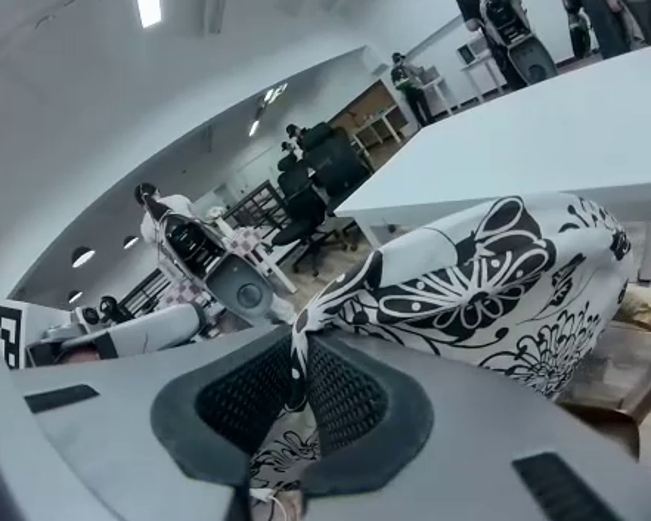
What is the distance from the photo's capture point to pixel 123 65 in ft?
5.085

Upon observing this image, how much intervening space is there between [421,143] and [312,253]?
1879 millimetres

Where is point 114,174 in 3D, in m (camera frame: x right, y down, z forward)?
(-2.644, -0.972, 1.940)

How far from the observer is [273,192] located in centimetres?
301.1

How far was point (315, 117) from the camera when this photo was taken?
14.545 ft

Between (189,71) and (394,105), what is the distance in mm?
4167

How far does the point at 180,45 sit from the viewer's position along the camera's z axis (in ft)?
6.088

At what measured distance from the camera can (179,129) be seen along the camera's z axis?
2224mm

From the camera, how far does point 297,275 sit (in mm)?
2447

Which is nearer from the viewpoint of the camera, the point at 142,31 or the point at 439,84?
the point at 142,31

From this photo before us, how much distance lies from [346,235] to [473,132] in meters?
1.955

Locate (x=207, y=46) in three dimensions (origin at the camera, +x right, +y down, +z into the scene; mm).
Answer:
(-1678, -3081, 2052)

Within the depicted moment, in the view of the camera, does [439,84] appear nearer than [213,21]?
No

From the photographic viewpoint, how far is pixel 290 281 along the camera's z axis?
89.19 inches

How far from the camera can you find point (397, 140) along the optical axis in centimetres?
439.9

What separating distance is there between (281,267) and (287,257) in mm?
234

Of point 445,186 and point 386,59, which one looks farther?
point 386,59

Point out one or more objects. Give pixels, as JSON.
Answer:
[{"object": "cushion", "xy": [489, 290]}]
